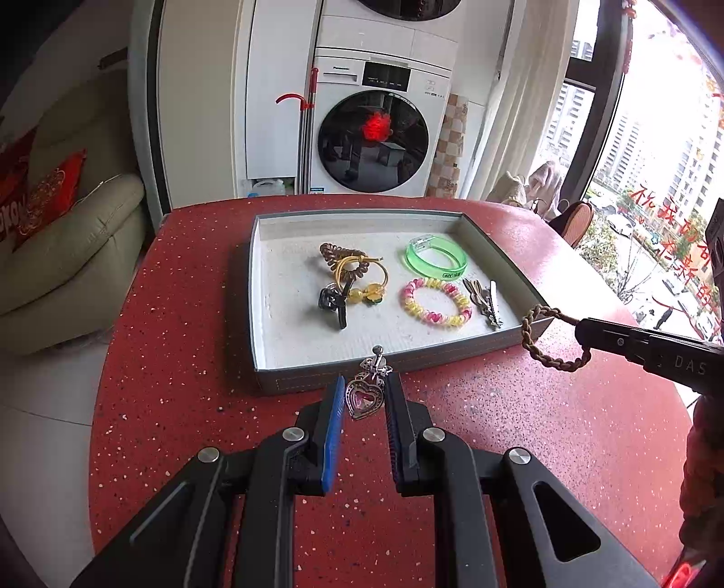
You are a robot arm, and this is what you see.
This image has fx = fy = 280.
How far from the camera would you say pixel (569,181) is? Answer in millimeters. 889
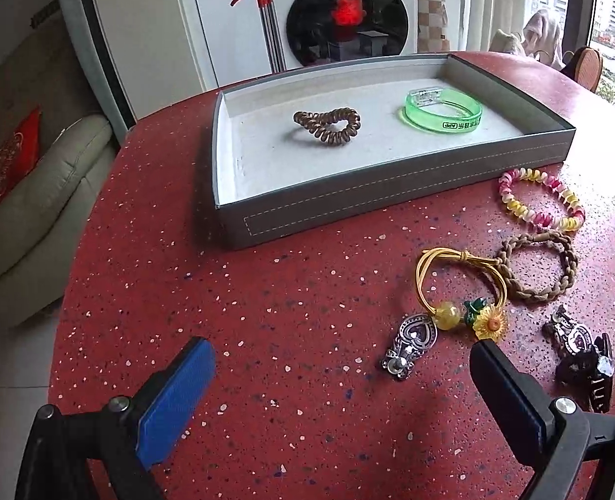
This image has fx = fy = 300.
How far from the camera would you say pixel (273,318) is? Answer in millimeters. 155
